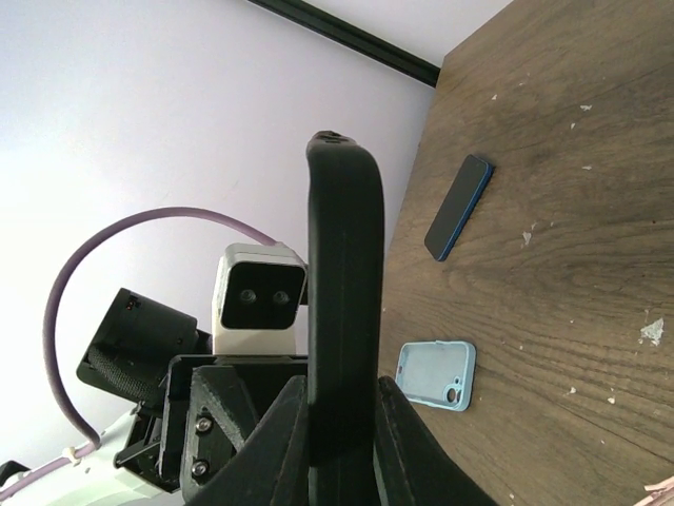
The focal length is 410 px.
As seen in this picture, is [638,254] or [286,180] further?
[286,180]

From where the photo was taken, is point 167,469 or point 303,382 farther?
point 167,469

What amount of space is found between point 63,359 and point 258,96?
1.863 feet

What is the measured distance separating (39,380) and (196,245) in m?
0.331

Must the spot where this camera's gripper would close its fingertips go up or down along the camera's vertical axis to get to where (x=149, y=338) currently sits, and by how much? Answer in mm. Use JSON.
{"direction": "down", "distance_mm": 23}

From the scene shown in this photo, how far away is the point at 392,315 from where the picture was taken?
672 mm

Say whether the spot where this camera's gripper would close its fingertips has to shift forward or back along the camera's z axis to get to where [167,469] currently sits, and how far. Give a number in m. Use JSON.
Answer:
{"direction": "forward", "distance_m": 0.111}

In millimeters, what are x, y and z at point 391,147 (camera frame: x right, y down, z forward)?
(114, -214, 833)

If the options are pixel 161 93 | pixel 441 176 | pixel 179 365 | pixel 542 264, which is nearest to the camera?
pixel 179 365

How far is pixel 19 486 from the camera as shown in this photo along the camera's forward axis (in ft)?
1.194

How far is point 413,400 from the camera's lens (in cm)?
52.3

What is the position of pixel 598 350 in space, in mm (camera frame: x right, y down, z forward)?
(207, 77, 319)

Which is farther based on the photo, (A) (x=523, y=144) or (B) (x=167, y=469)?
(A) (x=523, y=144)

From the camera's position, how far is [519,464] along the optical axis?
0.356 metres

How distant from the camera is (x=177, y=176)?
28.25 inches

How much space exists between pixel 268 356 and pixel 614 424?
0.254 metres

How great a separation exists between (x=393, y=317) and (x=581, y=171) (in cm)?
36.2

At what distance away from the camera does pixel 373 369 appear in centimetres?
7.3

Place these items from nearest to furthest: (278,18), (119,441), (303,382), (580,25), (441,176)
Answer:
(303,382)
(119,441)
(580,25)
(441,176)
(278,18)

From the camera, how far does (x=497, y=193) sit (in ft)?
1.648

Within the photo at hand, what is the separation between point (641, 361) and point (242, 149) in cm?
65.7

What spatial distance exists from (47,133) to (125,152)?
0.118 metres

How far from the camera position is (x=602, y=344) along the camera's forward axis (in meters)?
0.317

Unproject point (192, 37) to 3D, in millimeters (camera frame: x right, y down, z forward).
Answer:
(-253, -381, 720)

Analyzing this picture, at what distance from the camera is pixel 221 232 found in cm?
74.2

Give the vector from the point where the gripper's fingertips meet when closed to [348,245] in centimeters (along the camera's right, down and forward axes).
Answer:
(0.1, -3.6, -2.8)

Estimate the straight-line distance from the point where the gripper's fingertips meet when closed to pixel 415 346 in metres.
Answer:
0.496
